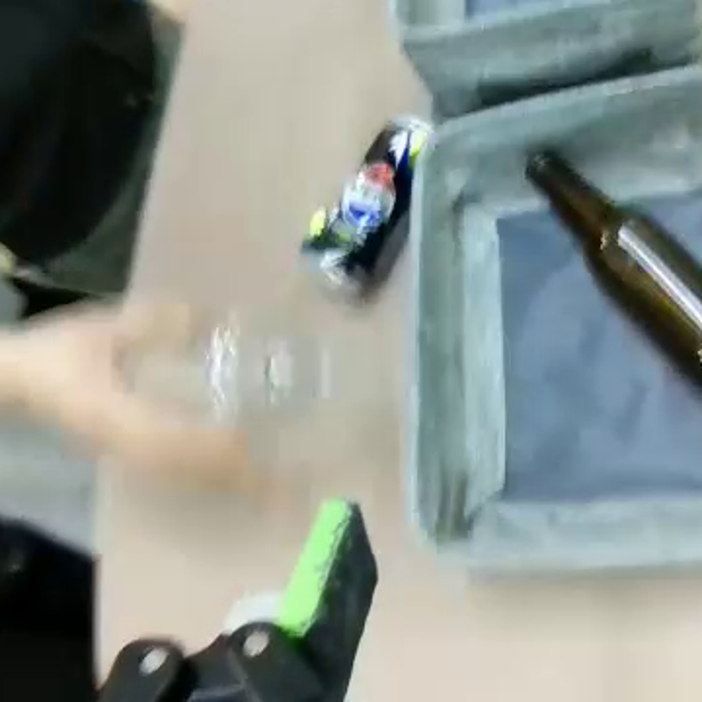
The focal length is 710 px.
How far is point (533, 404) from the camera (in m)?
0.445
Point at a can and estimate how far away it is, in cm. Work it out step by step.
Location: (353, 236)
Edge pixels: (332, 285), (404, 118)
Size in the image = sqrt((404 - 332)**2 + (285 - 118)**2) = 182 px
Real size ~ 13.5 cm
Depth = focal length * real size / size in the image = 710 * 13.5 / 182 = 52.7 cm
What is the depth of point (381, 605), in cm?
44.0
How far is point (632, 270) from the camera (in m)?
0.405
